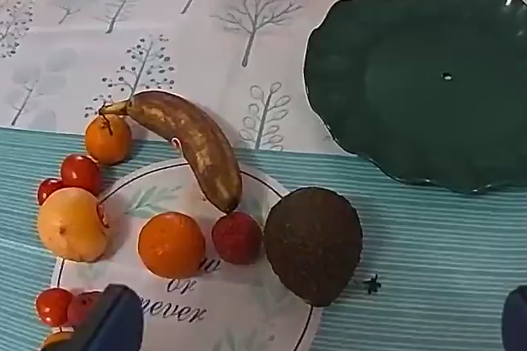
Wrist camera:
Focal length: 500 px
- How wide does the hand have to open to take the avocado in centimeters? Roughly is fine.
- 6 cm, roughly.
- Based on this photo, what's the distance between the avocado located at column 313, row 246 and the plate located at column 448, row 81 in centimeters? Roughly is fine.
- Around 20 cm, point to point.
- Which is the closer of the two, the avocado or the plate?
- The avocado, I think.
